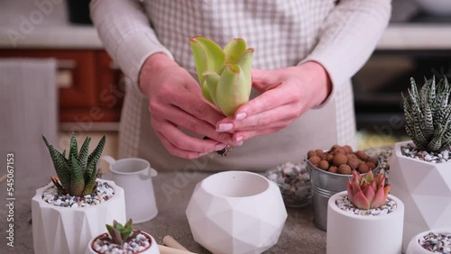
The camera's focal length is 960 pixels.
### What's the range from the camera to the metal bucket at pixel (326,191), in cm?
roughly 119.3 centimetres

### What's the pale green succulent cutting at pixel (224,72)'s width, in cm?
roughly 6.6 centimetres

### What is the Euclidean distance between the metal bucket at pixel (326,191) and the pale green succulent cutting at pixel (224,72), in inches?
roughly 8.5 inches

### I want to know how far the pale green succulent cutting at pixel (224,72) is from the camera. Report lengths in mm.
roughly 1087 millimetres

